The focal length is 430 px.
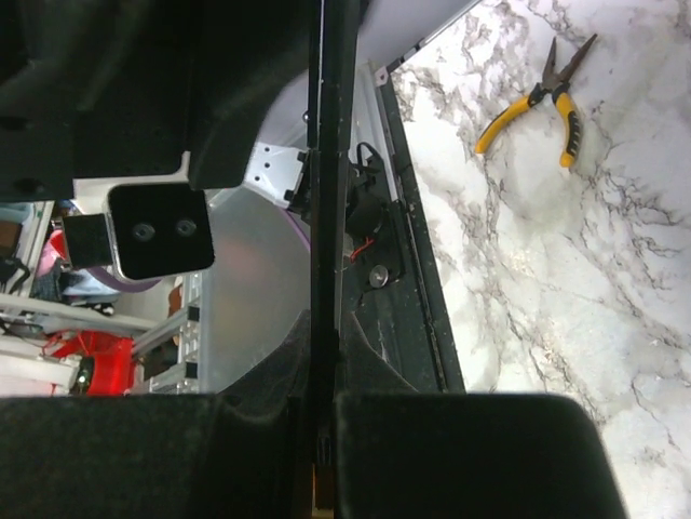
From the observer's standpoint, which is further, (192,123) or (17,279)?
(17,279)

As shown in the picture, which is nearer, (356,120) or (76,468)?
(76,468)

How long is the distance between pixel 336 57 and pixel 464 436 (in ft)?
0.208

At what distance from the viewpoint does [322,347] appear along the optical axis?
0.336 feet

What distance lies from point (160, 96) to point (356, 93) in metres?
0.615

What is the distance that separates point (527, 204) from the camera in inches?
17.57

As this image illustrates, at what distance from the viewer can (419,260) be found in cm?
52.8

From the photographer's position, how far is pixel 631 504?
0.322 m

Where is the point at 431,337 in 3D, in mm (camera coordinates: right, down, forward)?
(95, 87, 487)

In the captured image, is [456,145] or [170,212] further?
[456,145]

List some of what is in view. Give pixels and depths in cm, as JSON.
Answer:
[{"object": "shaft", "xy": [326, 162], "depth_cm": 7.9}]

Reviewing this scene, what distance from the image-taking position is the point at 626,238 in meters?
0.373

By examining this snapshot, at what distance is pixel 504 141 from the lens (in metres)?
0.486

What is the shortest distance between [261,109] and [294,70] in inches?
1.32

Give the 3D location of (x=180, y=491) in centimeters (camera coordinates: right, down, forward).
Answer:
(-1.2, 1.6, 2.9)

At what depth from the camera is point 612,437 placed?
1.119ft

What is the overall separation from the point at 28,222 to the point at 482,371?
7.457 ft

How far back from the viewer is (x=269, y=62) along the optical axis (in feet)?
0.307
